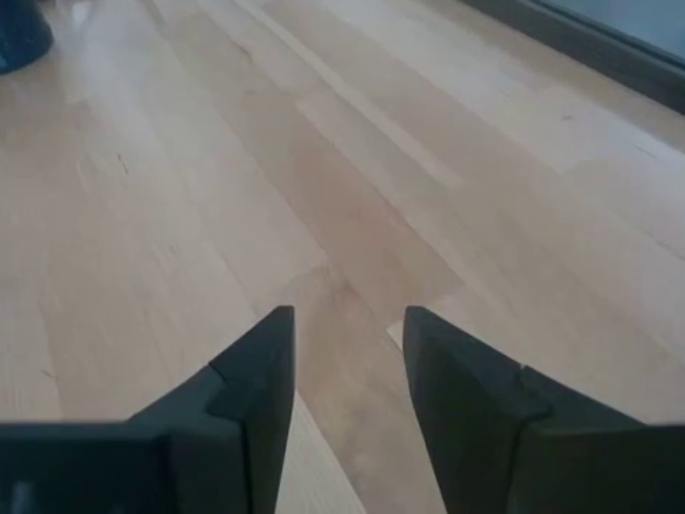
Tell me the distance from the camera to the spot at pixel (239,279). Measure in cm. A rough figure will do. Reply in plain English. Close to 24 cm.
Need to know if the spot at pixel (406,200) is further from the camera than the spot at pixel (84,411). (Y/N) Y
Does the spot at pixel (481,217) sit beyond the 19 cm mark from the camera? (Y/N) Y
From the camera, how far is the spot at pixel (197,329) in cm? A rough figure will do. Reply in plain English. 22 cm or so.
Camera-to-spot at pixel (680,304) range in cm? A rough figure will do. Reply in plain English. 22 cm, roughly.
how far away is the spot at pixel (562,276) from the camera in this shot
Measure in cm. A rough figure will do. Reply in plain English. About 23 cm from the camera.
